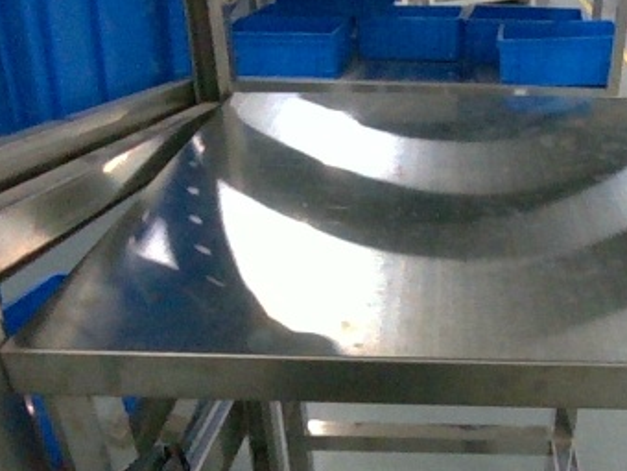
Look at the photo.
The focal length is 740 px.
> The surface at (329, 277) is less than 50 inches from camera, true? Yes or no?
Yes
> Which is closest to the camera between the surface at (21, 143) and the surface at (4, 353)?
The surface at (4, 353)
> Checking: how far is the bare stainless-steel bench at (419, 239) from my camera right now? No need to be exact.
25 inches
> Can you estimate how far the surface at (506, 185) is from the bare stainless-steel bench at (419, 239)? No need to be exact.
6 inches
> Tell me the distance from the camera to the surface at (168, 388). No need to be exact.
20 inches
